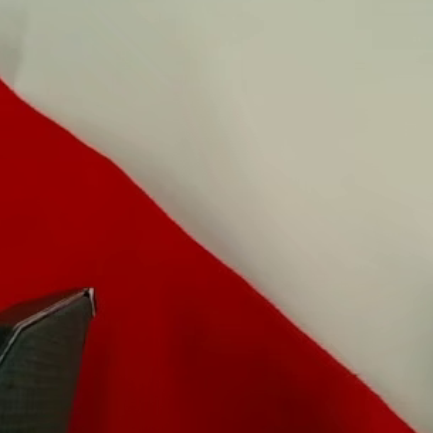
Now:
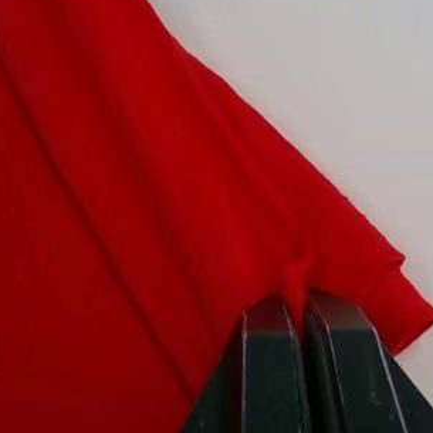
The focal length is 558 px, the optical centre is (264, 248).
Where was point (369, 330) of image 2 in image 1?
on the gripper
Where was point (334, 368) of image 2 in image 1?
on the gripper
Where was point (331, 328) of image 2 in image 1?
on the gripper
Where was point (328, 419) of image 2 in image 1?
on the gripper
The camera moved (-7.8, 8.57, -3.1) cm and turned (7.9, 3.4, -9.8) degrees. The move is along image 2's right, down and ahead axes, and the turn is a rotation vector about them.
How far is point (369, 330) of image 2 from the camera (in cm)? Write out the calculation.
Same point in image 1: it moves with the camera, so can't triangulate
Depth: about 7.4 cm
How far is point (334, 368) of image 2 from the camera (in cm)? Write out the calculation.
Same point in image 1: it moves with the camera, so can't triangulate
Depth: about 6.7 cm
